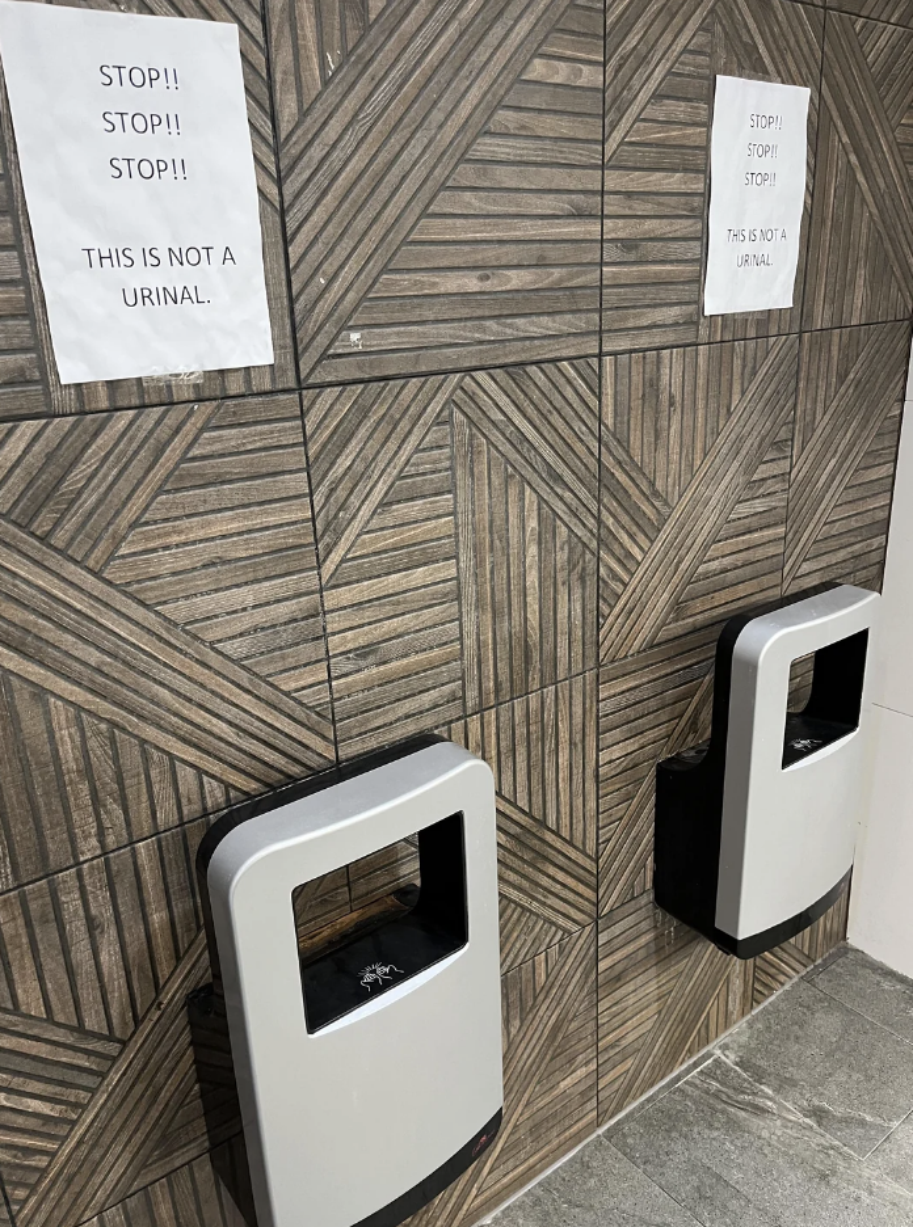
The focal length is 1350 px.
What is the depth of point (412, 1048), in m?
1.403
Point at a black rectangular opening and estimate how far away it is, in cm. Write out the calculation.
Location: (390, 931)
Edge pixels: (306, 1017), (463, 837)
Size in pixels = sqrt((463 - 306)^2 + (1017 - 837)^2) = 239 px
Real size: about 26.0 cm
Distance from the camera = focal length * real size / size in pixels = 1350 * 26.0 / 239 = 146.9 cm
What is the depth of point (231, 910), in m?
1.265
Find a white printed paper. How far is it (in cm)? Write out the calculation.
Location: (754, 194)
Edge pixels: (747, 310), (765, 81)
Size in pixels = sqrt((765 - 747)^2 + (310 - 81)^2) = 230 px
Real size: about 28.5 cm
Distance from the camera = focal length * real size / size in pixels = 1350 * 28.5 / 230 = 167.3 cm
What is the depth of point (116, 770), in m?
1.318
